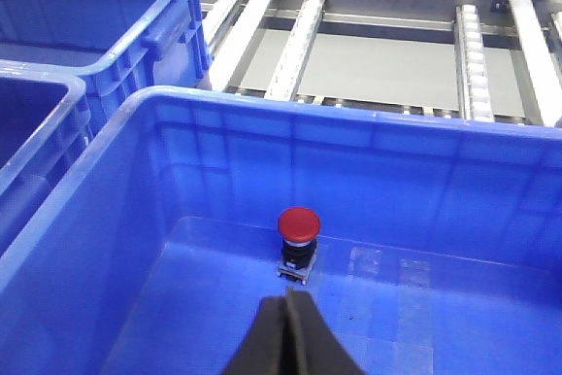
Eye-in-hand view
Would the red button remain out ahead of the end effector after it moves 39 cm forward?
(A) No (B) Yes
=> A
Estimate the distance from the fingertips to the blue bin at (449, 283).
(A) 39.1 cm (B) 27.2 cm (C) 19.0 cm
=> A
What's the lateral misalignment of the red button relative to the jaws?
=> 1.3 cm to the right
